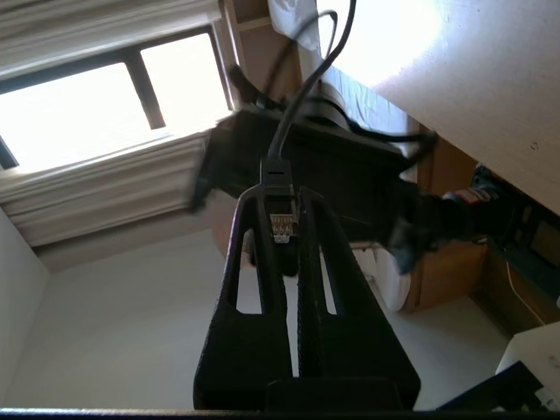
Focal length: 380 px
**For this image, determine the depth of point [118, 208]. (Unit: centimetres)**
251.6 centimetres

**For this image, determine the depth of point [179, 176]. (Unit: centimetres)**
249.6 centimetres

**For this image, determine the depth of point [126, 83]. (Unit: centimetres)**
225.8 centimetres

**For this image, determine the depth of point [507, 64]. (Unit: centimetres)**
48.6 centimetres

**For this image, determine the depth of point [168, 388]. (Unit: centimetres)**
179.3 centimetres

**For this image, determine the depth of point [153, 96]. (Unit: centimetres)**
233.8 centimetres

